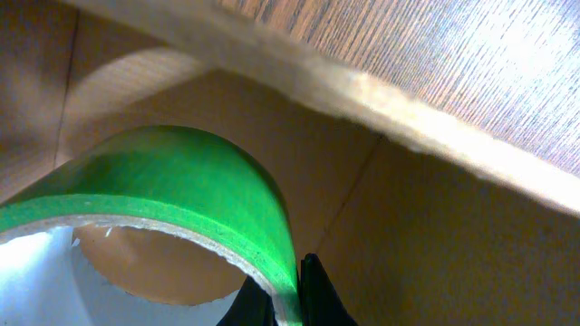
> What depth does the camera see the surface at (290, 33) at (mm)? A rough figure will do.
Approximately 117 mm
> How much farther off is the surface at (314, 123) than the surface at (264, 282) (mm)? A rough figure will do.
Approximately 63 mm
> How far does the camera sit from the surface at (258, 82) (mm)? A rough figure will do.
Approximately 123 mm
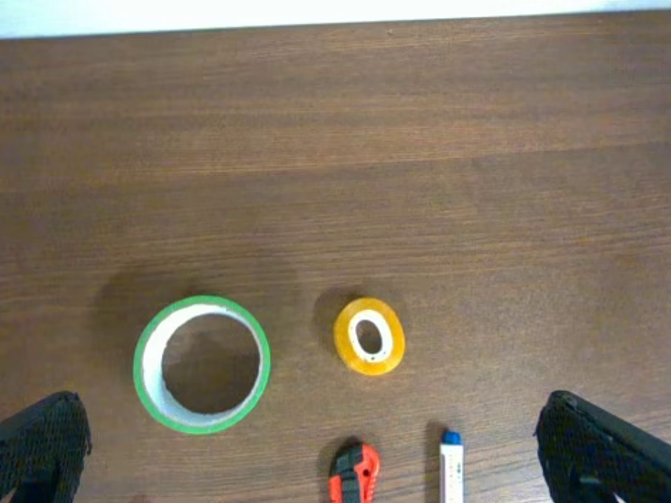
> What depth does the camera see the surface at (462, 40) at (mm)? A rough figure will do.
Approximately 450 mm
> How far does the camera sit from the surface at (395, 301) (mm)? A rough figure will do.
Approximately 379 mm
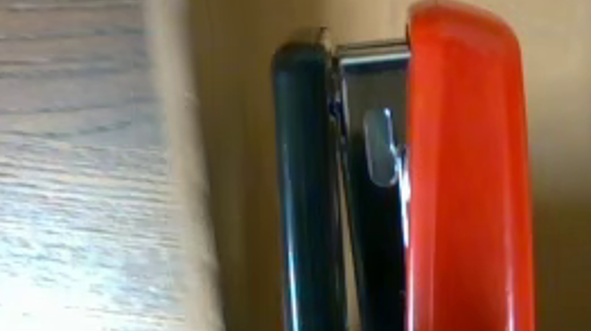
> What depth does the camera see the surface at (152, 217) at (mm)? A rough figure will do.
Approximately 214 mm
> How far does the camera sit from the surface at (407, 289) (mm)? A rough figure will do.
Approximately 75 mm
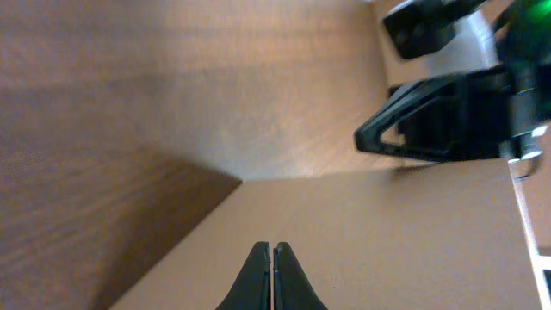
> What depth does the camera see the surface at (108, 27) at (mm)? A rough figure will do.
Approximately 216 mm
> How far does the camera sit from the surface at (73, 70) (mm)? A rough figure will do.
Approximately 195 mm
